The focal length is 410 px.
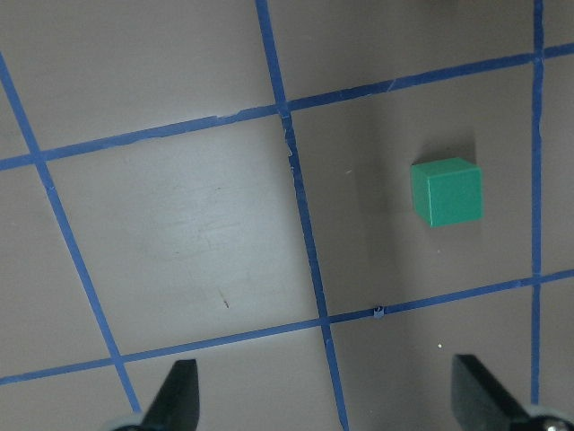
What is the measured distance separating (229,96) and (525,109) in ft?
0.933

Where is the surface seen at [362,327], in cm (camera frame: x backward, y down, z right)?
(-47.4, 12.8, 8.2)

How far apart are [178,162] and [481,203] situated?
0.286 m

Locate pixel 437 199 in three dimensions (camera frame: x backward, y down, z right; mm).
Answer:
(-376, -14, 132)

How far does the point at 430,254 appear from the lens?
44.8 centimetres

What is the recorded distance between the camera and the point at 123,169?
0.404m

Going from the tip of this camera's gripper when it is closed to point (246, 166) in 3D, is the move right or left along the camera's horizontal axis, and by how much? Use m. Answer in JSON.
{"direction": "left", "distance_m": 0.056}

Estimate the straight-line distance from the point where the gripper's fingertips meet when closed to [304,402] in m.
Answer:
0.386

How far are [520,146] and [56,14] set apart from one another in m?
0.448

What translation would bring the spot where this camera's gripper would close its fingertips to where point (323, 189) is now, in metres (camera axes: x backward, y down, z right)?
(-0.259, -0.085, 0.021)

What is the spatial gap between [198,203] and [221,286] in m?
0.097

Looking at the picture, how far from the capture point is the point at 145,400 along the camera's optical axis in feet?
1.628

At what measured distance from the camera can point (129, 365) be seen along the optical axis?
18.87 inches

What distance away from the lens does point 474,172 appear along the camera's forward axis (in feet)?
1.210

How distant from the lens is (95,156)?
0.399 metres

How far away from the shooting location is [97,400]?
493mm

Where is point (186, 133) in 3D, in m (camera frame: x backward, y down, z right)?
(-0.395, -0.078, -0.100)

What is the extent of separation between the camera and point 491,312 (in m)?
0.475

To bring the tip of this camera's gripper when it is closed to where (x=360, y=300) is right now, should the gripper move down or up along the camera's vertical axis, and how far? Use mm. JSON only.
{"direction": "down", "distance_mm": 37}

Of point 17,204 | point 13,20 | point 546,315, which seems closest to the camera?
point 13,20

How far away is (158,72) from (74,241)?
0.193 metres

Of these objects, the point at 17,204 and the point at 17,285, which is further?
the point at 17,285

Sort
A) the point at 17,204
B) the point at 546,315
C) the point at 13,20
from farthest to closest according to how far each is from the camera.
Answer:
the point at 546,315
the point at 17,204
the point at 13,20

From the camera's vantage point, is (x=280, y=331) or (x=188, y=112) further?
(x=280, y=331)

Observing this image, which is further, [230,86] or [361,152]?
[361,152]

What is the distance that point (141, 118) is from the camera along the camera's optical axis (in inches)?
15.31

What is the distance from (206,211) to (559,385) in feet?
1.580
